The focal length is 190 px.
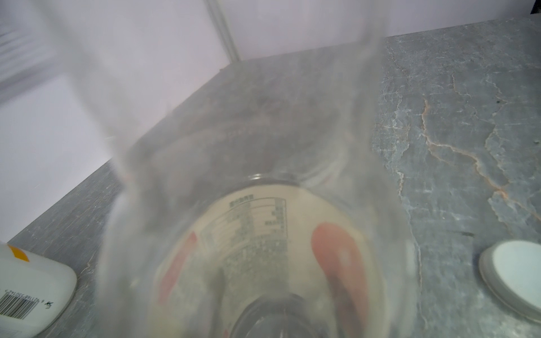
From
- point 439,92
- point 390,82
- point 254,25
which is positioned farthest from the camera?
point 254,25

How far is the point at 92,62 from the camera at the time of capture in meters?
0.427

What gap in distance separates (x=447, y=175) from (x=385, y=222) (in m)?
0.071

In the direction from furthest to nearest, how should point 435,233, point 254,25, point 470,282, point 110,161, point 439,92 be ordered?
point 254,25 → point 110,161 → point 439,92 → point 435,233 → point 470,282

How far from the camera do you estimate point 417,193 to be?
16.7 centimetres

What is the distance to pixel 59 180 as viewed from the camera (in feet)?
1.322

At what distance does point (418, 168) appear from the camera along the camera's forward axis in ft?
0.594

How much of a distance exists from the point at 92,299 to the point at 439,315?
1.010 feet

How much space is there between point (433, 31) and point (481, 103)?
0.761ft

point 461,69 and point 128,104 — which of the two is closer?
point 461,69

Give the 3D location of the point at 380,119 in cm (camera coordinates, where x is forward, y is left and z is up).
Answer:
(24.1, -13.6, 5.6)

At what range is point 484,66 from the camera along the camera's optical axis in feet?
0.806

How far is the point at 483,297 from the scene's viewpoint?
0.373 ft

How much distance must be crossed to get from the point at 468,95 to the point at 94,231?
51.8cm

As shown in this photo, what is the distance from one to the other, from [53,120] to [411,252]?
620 millimetres

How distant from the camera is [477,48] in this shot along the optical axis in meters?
0.276

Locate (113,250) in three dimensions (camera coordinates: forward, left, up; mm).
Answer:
(240, 202, -100)

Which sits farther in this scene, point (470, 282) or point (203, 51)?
point (203, 51)

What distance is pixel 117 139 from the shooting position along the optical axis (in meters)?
0.448

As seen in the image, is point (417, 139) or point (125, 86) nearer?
point (417, 139)

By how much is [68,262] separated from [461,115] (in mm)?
508

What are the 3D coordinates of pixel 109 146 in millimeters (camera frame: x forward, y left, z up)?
(453, 391, 45)

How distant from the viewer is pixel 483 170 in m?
0.161
